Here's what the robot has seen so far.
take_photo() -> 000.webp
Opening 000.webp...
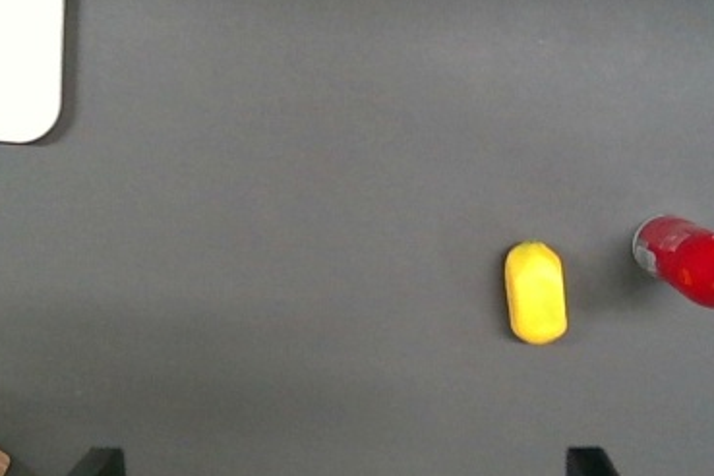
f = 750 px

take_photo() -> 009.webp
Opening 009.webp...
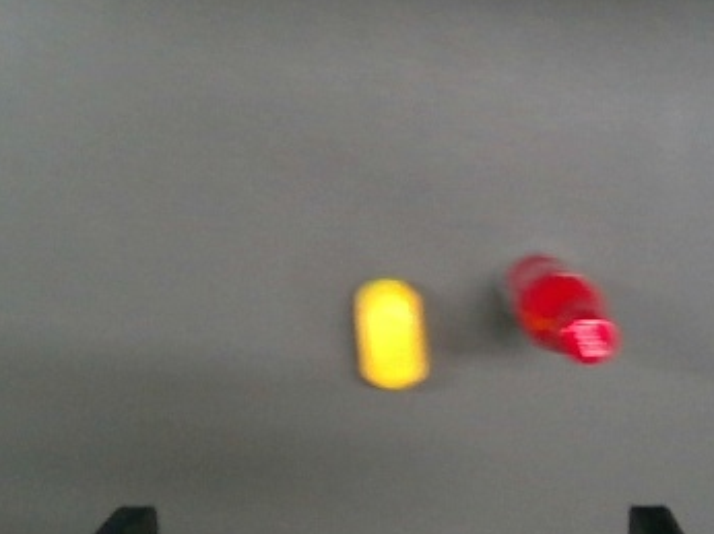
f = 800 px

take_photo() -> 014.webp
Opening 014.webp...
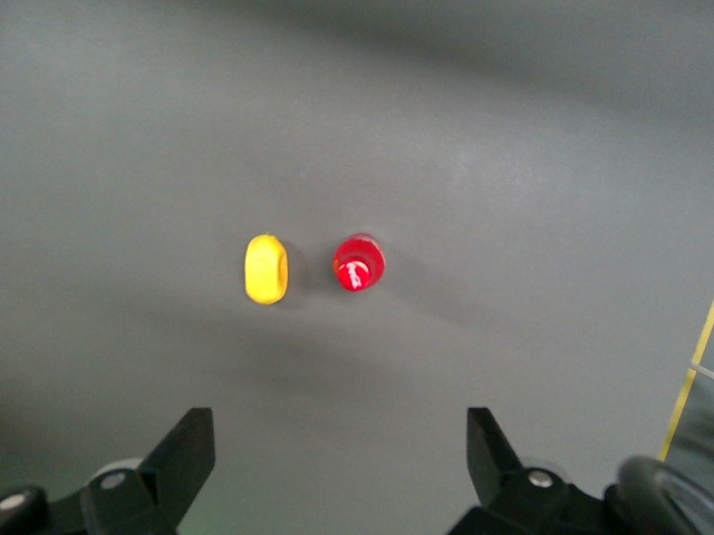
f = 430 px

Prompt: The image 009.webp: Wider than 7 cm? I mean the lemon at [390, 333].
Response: nope

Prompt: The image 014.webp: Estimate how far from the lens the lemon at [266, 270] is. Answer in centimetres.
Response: Maybe 47.7 cm.

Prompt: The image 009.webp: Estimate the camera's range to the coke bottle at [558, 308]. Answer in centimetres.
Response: Its depth is about 45.8 cm.

